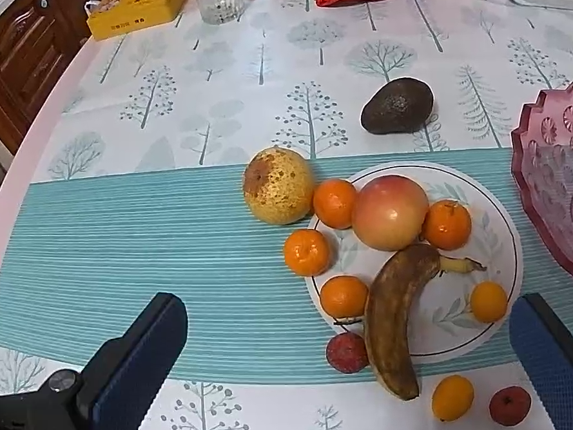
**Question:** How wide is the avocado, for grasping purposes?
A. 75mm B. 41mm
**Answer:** A. 75mm

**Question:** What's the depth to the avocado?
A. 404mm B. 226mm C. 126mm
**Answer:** A. 404mm

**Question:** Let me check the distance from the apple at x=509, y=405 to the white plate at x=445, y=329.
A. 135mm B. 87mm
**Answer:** B. 87mm

